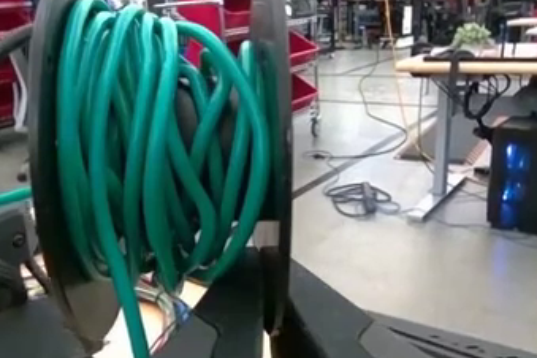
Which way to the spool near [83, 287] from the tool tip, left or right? Left, as far as I can tell.
